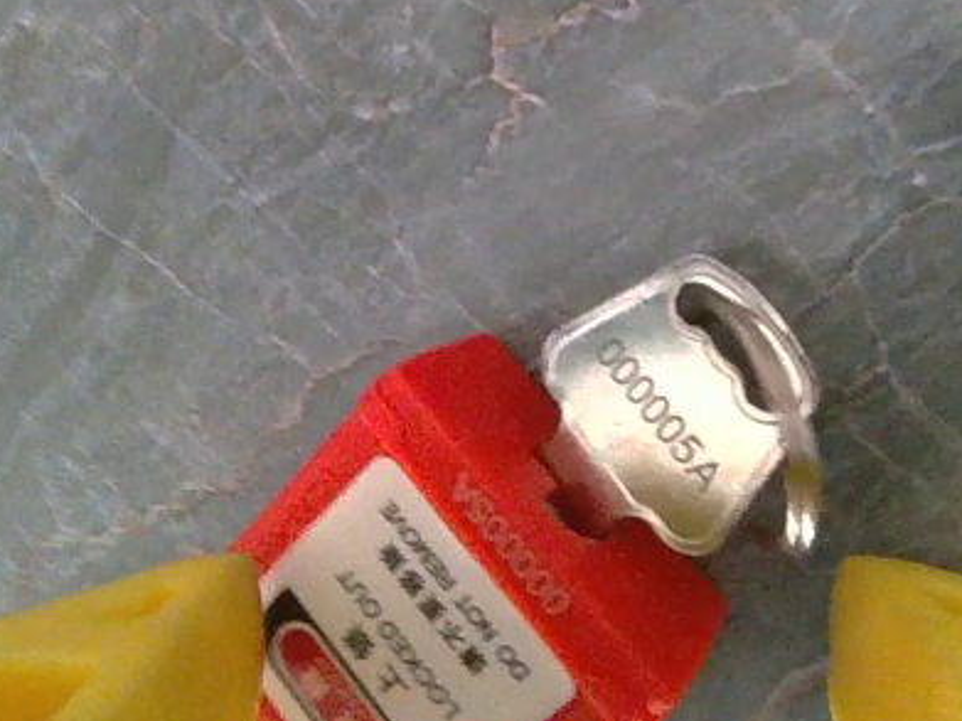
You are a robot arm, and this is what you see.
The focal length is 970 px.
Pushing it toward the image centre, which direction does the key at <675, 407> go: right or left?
Left
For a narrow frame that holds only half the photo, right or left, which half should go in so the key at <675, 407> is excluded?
Left
